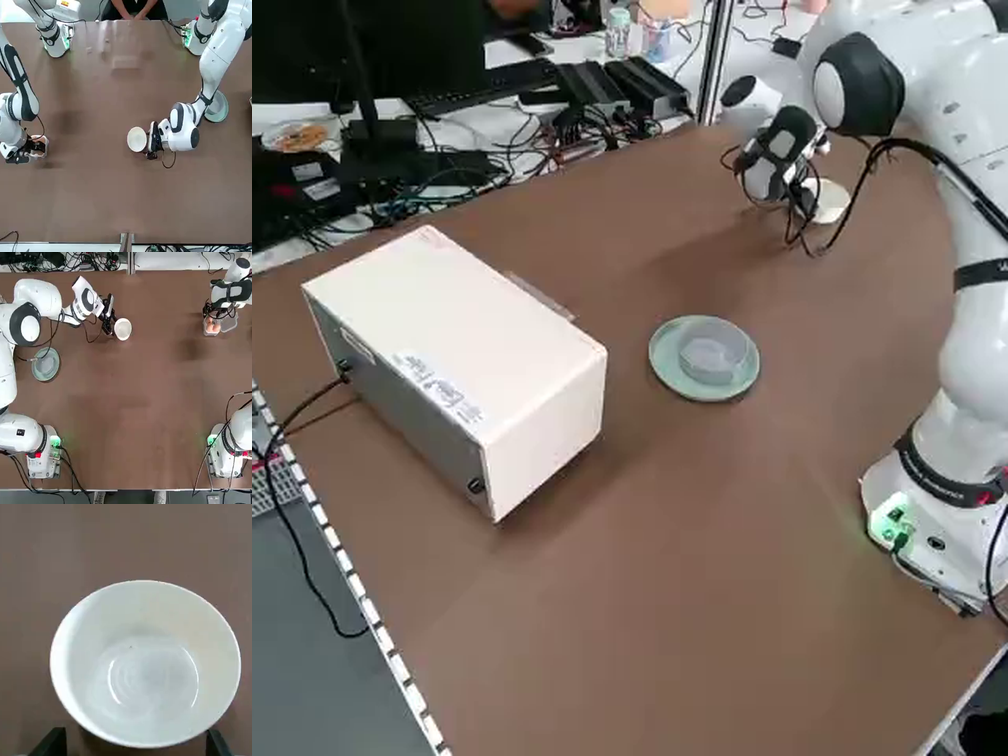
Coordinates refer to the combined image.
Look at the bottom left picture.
- Say how far the tool tip is from the bowl at pixel (144, 663). Answer in centimetres.
- 5.9 centimeters.
